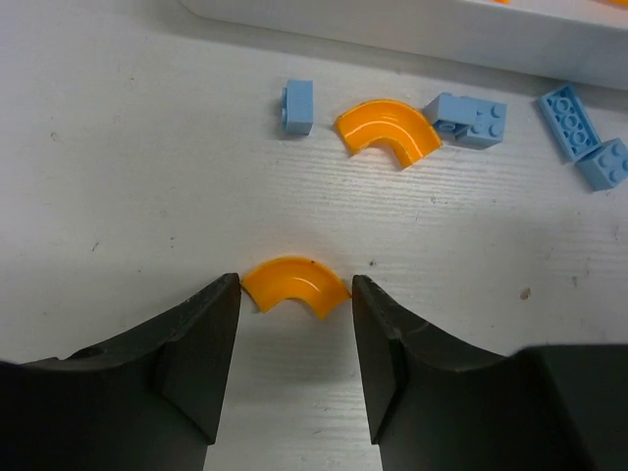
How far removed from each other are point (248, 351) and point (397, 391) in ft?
0.30

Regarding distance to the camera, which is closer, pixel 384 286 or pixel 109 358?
pixel 109 358

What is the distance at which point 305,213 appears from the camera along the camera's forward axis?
157 millimetres

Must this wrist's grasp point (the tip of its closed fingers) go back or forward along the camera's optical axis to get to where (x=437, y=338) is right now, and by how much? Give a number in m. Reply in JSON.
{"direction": "back", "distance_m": 0.064}

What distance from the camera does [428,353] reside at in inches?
2.94

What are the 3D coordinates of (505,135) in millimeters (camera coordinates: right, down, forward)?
(83, -46, 167)

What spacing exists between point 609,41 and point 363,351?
14.1cm

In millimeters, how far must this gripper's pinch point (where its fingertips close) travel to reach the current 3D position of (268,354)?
33

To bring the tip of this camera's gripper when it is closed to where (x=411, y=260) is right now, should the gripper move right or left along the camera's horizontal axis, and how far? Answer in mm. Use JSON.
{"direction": "right", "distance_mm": 46}

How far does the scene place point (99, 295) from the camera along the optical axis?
148 mm

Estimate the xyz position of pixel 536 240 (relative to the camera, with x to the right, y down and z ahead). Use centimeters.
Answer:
(9.7, 0.0, 16.8)

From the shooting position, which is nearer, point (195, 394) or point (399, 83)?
point (195, 394)

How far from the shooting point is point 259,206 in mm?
155

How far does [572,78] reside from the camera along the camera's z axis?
164mm

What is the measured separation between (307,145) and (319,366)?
0.09 m

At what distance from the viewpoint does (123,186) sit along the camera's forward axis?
0.15 meters

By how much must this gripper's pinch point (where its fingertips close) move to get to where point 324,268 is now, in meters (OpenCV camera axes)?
(0.009, -0.005, 0.005)

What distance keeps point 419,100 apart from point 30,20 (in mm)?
156

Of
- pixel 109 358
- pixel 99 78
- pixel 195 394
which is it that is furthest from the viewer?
pixel 99 78

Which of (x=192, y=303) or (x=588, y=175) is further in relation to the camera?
(x=588, y=175)

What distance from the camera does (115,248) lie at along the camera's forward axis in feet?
0.49

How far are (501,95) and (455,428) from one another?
15.7cm

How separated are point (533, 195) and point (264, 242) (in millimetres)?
119

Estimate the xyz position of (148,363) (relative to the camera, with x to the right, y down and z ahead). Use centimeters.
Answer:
(-3.0, 2.2, 6.8)

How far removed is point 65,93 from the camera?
0.15 meters

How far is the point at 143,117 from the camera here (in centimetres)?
15.0

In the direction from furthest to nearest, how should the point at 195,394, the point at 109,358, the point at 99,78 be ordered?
the point at 99,78 > the point at 195,394 > the point at 109,358
